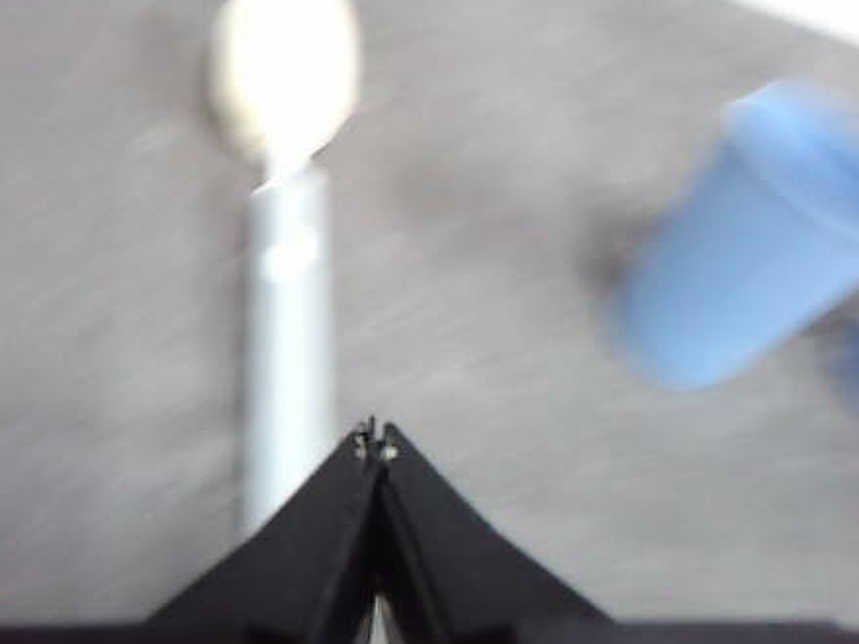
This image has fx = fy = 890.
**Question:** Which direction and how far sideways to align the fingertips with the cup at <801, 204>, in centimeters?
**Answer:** Right by 14.9 cm

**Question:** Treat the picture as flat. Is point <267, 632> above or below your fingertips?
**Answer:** Below

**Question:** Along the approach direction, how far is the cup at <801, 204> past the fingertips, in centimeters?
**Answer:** 18.7 cm

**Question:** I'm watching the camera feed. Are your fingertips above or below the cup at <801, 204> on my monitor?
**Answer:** Below

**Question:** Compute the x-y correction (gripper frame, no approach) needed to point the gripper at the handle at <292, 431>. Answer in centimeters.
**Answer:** Left by 2.6 cm, down by 7.2 cm

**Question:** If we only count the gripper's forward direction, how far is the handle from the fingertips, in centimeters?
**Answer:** 13.0 cm

